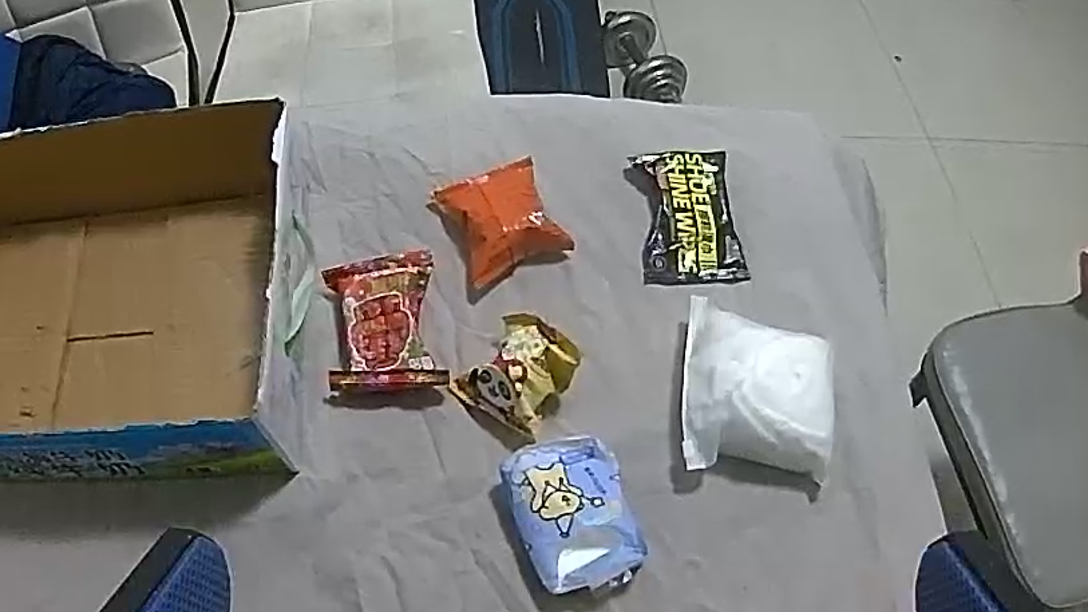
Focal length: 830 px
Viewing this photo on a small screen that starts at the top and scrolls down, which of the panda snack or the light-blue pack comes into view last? the light-blue pack
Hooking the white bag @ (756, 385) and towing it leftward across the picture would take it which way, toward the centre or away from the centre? toward the centre
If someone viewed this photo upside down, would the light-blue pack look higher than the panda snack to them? yes
